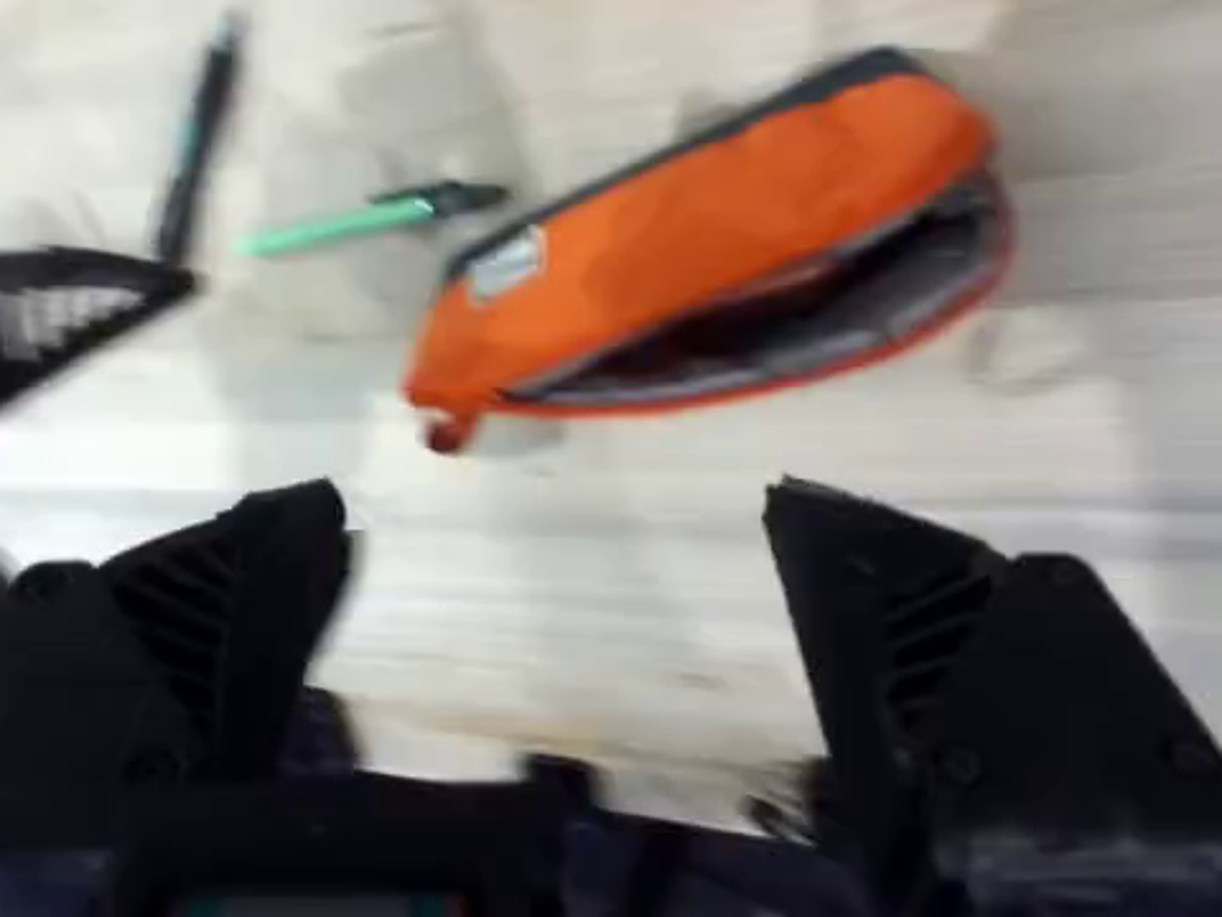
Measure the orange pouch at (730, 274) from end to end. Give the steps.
Physical size ≈ 20.9 cm
Endpoints: (433, 420), (991, 146)
Size in the image = sqrt((991 - 433)^2 + (420 - 146)^2) = 622 px
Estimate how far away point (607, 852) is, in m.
0.552
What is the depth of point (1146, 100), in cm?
30.0
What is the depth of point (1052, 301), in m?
0.340
